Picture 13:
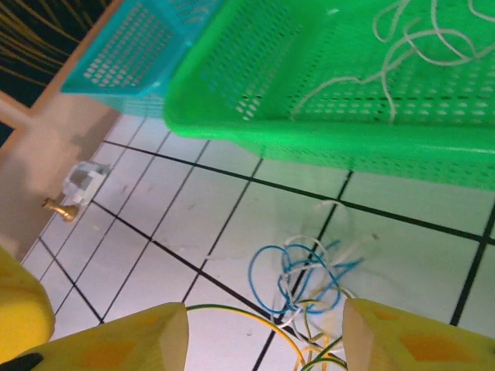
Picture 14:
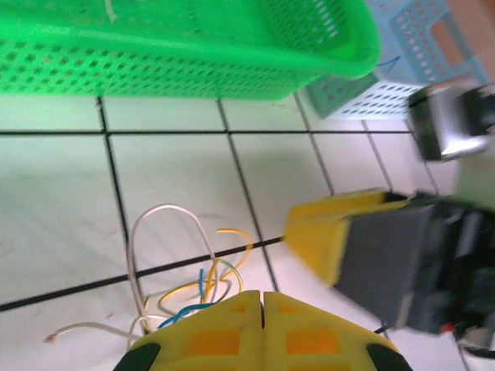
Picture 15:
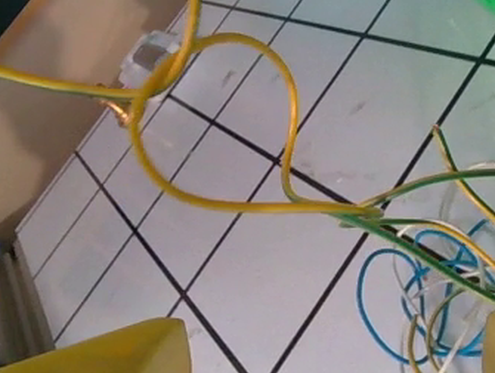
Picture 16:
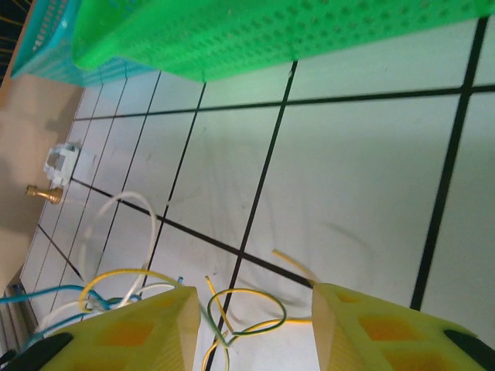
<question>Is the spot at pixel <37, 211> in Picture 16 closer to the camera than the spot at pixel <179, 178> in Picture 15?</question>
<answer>No</answer>
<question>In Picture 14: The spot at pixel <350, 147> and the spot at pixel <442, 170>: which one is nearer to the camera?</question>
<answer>The spot at pixel <350, 147></answer>
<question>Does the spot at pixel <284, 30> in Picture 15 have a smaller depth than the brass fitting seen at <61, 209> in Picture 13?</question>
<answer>Yes</answer>
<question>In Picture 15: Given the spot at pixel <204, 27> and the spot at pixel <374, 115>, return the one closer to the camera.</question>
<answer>The spot at pixel <374, 115></answer>
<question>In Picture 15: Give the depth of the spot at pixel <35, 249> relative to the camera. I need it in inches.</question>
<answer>22.6 in</answer>
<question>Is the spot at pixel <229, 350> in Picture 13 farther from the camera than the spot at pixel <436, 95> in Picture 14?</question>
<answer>Yes</answer>
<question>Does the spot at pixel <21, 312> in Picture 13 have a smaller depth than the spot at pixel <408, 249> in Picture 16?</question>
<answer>Yes</answer>
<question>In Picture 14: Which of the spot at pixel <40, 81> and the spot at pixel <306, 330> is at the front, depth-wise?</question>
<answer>The spot at pixel <306, 330></answer>
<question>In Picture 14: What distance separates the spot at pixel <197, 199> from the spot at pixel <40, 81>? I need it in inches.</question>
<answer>4.8 in</answer>
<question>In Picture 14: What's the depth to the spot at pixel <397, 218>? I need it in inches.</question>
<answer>5.5 in</answer>
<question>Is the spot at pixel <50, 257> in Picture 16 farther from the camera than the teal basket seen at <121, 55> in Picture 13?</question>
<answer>No</answer>
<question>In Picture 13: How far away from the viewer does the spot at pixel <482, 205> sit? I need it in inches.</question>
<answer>7.7 in</answer>
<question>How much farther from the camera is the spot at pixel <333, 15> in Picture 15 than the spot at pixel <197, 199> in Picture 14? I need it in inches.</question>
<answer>6.4 in</answer>
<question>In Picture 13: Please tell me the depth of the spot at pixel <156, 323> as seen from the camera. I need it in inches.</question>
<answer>3.0 in</answer>
